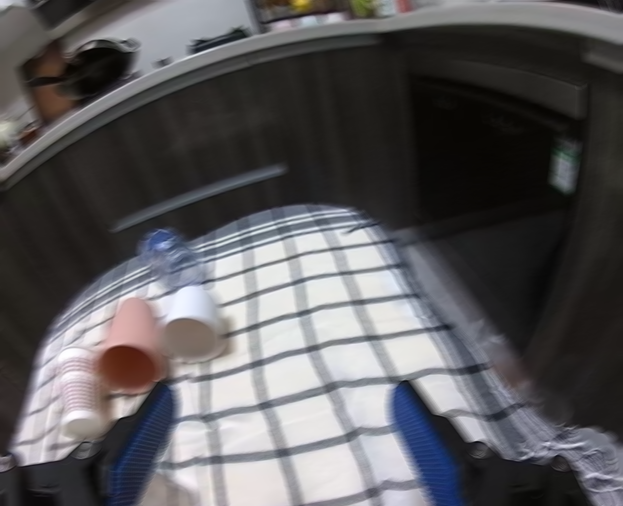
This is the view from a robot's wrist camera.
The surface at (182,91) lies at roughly 72.8 centimeters from the camera.
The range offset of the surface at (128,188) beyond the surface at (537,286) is 33.8 centimeters.
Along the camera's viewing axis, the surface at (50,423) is 25.6 centimeters out.
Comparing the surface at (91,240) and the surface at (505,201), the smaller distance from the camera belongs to the surface at (505,201).
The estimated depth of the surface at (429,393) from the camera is 23.3 centimeters.
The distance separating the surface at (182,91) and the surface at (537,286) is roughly 94.1 centimeters.
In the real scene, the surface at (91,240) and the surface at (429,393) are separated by 107.7 centimeters, point to point.
